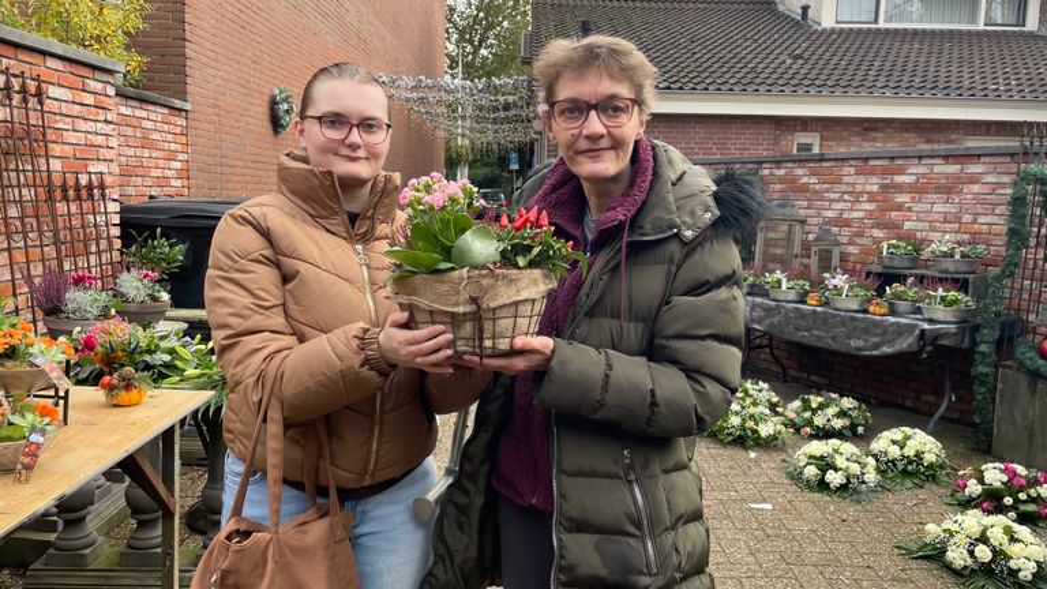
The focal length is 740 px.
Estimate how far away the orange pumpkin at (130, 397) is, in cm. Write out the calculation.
Edge pixels: (108, 401), (148, 394)
Real size ~ 14.8 cm
Size in pixels = sqrt((148 - 108)**2 + (401 - 394)**2) = 41 px
Depth = focal length * real size / size in pixels = 740 * 14.8 / 41 = 267.1 cm
